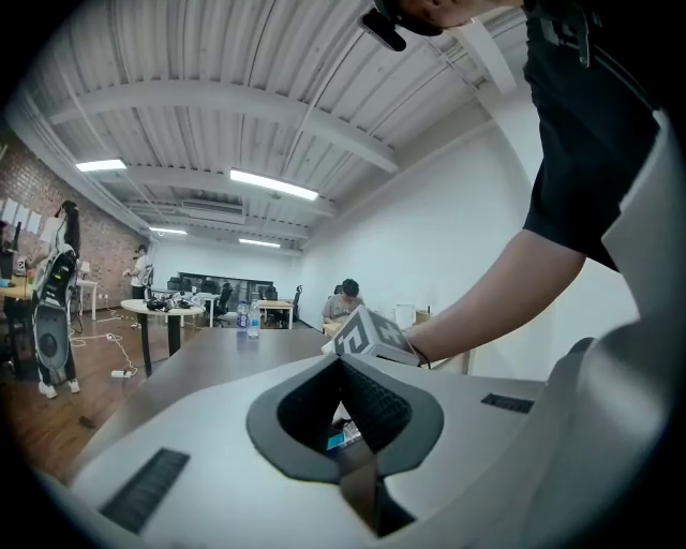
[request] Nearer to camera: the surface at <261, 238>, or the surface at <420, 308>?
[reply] The surface at <420, 308>.
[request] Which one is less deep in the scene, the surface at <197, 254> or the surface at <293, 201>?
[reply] The surface at <293, 201>.
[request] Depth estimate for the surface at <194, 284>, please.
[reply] About 4.30 m.
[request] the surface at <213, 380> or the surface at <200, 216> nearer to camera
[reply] The surface at <213, 380>.
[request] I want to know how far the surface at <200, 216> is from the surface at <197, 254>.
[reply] About 1.73 m.
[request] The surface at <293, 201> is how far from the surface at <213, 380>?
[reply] About 3.27 m.
